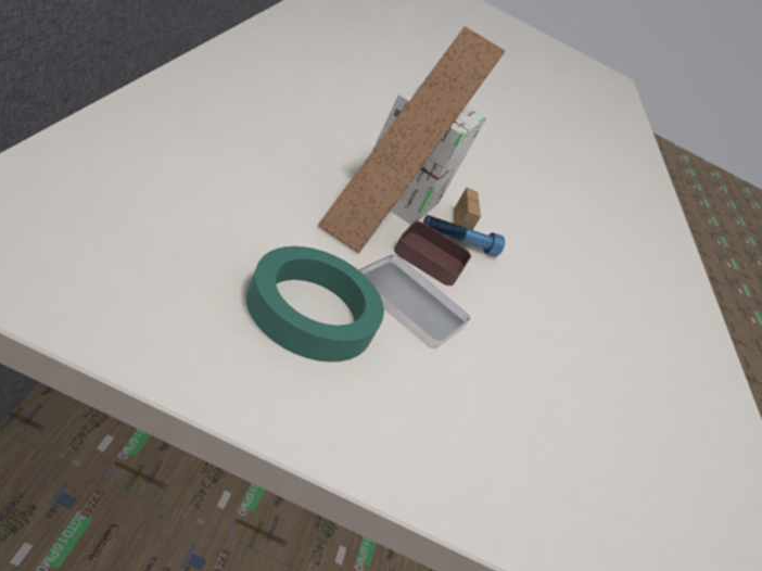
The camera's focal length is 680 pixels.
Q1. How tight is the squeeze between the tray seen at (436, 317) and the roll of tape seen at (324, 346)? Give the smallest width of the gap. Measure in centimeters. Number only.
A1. 1.3

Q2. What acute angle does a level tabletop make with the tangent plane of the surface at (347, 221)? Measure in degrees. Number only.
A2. 48

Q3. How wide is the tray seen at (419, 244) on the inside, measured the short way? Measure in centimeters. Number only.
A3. 5.4

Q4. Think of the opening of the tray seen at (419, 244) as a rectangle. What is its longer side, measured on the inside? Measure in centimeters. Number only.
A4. 6.7

